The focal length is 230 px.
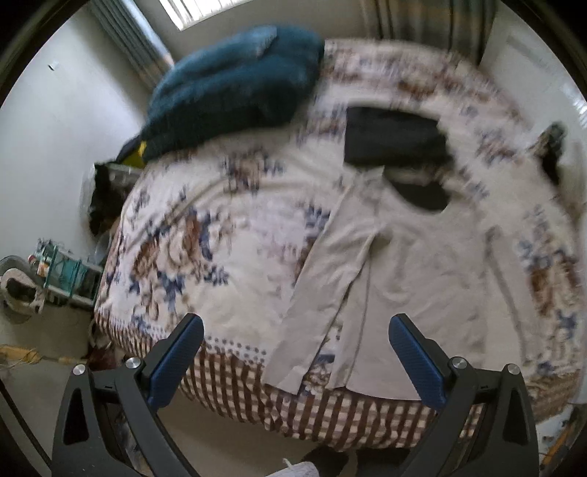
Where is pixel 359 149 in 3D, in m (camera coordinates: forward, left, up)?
(0.479, -0.154, 0.231)

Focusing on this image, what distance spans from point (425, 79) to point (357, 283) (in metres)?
0.844

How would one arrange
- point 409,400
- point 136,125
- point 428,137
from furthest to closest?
1. point 136,125
2. point 428,137
3. point 409,400

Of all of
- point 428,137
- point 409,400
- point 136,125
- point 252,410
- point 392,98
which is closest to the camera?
point 409,400

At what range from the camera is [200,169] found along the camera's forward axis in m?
0.640

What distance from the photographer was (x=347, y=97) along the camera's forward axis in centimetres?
61.3

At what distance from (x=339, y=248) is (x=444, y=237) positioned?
22.6 cm

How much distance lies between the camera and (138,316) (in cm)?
48.3

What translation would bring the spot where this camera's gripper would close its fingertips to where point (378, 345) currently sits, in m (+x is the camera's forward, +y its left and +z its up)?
(0.208, -0.144, -0.133)

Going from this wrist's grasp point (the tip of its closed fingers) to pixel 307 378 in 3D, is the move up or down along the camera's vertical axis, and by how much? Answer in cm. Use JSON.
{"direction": "down", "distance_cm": 19.0}

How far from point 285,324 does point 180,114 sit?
2.382 ft

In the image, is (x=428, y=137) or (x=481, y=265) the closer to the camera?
(x=481, y=265)

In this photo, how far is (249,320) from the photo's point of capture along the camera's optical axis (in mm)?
408

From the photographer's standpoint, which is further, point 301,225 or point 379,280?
point 301,225

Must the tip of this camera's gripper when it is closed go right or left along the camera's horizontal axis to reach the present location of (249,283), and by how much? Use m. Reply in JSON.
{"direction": "left", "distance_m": 0.089}

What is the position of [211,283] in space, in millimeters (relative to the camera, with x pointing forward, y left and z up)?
(462, 181, -78)

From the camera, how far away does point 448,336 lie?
1.011ft

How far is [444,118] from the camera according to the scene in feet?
1.614

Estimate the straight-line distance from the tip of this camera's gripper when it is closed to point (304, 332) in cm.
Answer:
27.3

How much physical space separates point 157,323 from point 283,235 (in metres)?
0.380

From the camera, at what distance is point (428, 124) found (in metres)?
0.474

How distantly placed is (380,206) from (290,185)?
0.214 metres

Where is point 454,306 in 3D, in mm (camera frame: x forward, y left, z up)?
(328, -294, -110)

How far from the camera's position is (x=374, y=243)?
0.421 m

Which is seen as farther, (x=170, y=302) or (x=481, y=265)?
(x=170, y=302)

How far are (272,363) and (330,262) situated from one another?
0.218 m

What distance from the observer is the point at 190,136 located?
0.671m
